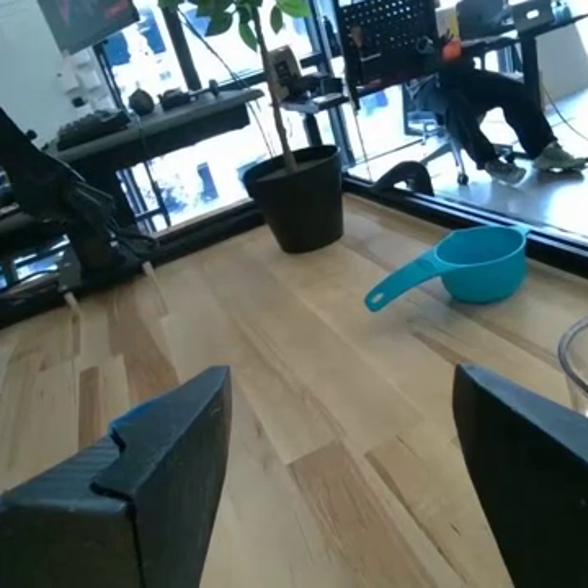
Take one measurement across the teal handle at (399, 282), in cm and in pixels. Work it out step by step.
Physical size: about 6.7 cm
Edges: (366, 301), (440, 260)
Apparent size = sqrt((440 - 366)^2 + (301 - 260)^2) = 85 px
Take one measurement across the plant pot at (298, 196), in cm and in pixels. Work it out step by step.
Physical size: about 9.2 cm
Edges: (264, 214), (340, 188)
Apparent size = sqrt((340 - 264)^2 + (214 - 188)^2) = 80 px
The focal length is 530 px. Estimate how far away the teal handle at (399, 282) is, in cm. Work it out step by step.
Depth = focal length * physical size / apparent size = 530 * 6.7 / 85 = 41.8 cm
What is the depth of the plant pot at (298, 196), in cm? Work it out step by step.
Depth = focal length * physical size / apparent size = 530 * 9.2 / 80 = 61.0 cm
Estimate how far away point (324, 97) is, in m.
2.65
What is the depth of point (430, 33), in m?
2.20
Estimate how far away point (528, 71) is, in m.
2.56
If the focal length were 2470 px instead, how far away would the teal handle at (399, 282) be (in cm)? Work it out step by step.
Depth = focal length * physical size / apparent size = 2470 * 6.7 / 85 = 194.7 cm
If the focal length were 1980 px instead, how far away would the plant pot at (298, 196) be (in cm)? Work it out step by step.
Depth = focal length * physical size / apparent size = 1980 * 9.2 / 80 = 227.7 cm
